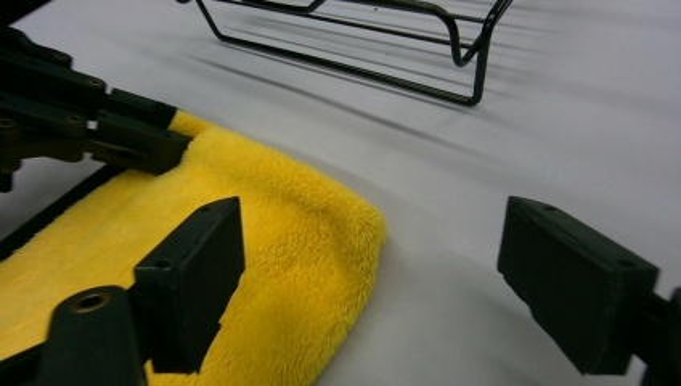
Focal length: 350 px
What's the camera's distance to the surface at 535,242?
7.9 cm
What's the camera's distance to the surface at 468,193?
14.3 cm
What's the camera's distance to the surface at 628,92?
15.4 cm
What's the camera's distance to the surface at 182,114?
17.5 cm
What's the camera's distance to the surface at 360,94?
19.3 cm
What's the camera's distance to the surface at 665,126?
14.1 cm
